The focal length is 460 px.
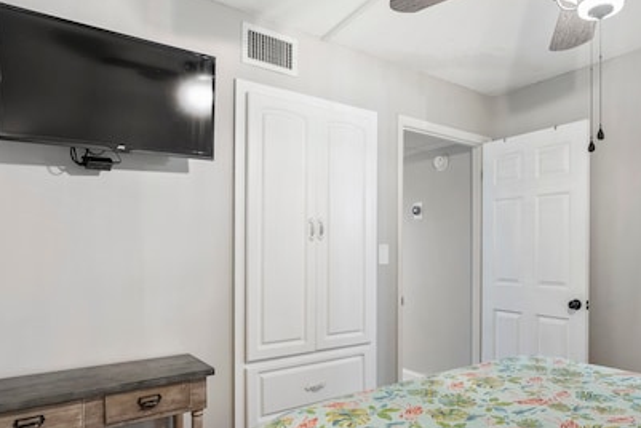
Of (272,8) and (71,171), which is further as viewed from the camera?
(272,8)

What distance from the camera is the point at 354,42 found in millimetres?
3008

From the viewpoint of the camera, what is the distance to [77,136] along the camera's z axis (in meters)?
2.08

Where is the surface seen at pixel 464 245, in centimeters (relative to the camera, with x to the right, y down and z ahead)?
(128, 28, 392)

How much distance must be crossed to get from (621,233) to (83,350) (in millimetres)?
3175

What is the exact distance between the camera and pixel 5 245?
2065 mm

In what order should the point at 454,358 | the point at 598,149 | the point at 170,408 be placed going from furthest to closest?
the point at 454,358
the point at 598,149
the point at 170,408

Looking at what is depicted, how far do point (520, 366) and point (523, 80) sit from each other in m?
2.40

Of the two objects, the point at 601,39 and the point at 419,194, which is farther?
the point at 419,194

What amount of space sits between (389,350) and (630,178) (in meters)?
1.98

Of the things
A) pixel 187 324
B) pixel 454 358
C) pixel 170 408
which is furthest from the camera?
pixel 454 358

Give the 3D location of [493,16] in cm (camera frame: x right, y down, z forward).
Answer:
(98, -110, 260)

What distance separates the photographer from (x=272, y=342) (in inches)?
102

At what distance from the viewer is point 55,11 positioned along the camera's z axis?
2262 millimetres

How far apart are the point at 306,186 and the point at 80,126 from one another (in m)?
1.15

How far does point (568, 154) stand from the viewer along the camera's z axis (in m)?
3.00

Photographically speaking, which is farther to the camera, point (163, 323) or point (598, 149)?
point (598, 149)

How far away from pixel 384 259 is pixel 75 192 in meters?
1.80

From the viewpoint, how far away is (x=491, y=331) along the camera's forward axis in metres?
3.43

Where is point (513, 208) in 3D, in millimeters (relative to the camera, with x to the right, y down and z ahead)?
(1462, -39, 3331)

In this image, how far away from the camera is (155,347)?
2.31m

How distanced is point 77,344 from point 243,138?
128 centimetres

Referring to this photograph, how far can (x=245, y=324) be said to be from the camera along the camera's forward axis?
2.52m
